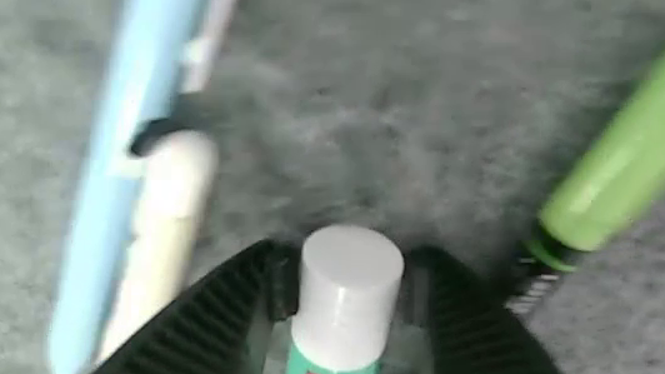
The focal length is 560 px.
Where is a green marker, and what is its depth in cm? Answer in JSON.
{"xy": [631, 154], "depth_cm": 10.1}
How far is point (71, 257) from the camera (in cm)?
12.2
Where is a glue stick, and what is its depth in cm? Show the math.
Position in the image: (336, 349)
Edges: (291, 339), (380, 353)
Size in pixels = √((380 − 291)² + (353 − 339)²) = 90 px
Real size ≈ 1.9 cm
Distance from the camera = focal length × real size / size in pixels = 560 × 1.9 / 90 = 11.8 cm
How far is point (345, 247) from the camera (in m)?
0.115
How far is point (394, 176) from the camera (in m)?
0.112
